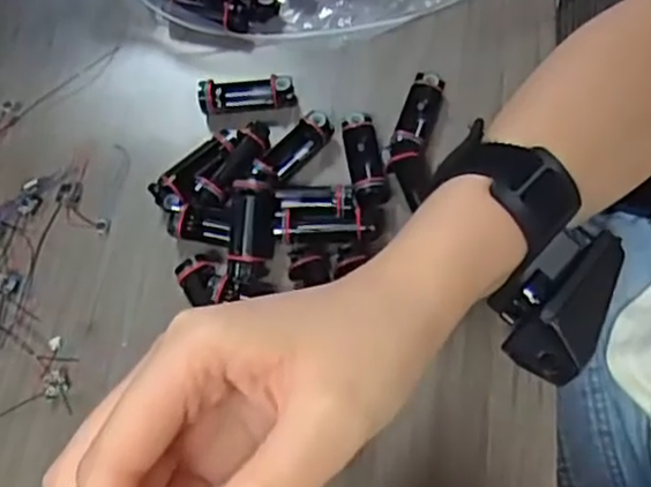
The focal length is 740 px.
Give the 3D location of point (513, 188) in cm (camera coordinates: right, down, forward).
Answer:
(7.1, -2.1, 27.7)

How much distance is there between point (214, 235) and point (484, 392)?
0.473ft

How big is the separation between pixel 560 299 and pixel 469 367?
2.12 inches

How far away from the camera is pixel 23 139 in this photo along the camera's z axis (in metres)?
0.402

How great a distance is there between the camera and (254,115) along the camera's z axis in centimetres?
39.3

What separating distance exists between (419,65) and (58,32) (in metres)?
0.211

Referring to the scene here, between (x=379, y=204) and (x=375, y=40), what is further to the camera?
(x=375, y=40)

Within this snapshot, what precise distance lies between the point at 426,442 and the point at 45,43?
0.305 meters

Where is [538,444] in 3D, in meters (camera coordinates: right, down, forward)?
(0.088, 0.082, 0.311)

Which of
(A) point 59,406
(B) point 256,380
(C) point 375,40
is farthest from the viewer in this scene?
(C) point 375,40

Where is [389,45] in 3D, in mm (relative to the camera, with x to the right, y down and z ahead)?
(36, -112, 408)

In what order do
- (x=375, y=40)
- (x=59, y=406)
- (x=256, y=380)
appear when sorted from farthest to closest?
1. (x=375, y=40)
2. (x=59, y=406)
3. (x=256, y=380)

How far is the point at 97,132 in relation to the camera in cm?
39.6

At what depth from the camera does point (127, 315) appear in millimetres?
351

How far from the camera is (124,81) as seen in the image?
0.413 metres

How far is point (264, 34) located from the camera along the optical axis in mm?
414

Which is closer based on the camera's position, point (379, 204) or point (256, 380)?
point (256, 380)

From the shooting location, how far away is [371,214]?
0.363m

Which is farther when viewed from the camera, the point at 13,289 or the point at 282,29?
the point at 282,29

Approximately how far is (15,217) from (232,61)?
140 mm

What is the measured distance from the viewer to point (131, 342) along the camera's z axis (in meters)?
0.343

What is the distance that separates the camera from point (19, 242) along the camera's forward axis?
0.373 m

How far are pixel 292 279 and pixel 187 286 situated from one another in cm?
4.7
